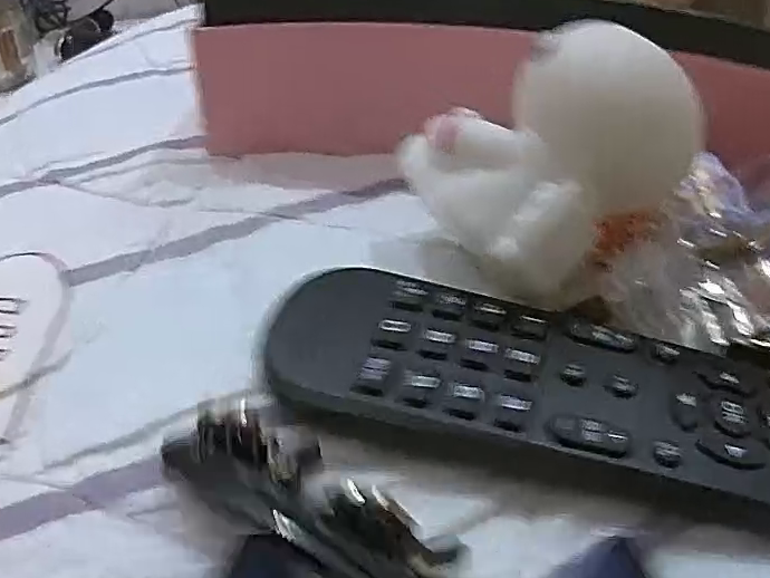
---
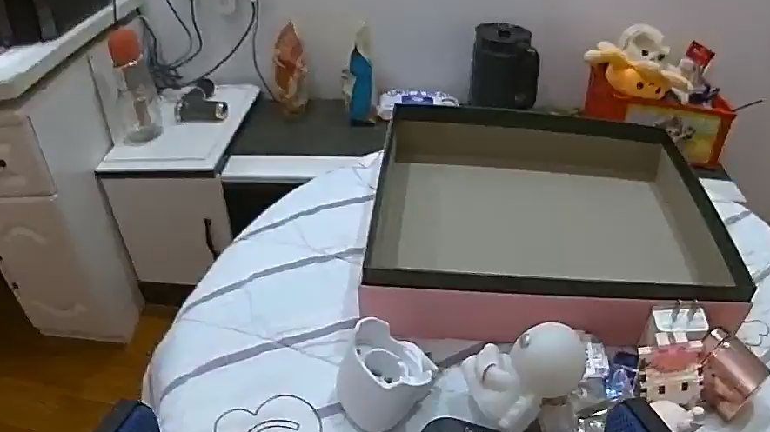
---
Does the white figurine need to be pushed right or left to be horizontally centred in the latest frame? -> Left.
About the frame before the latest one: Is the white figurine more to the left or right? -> Right.
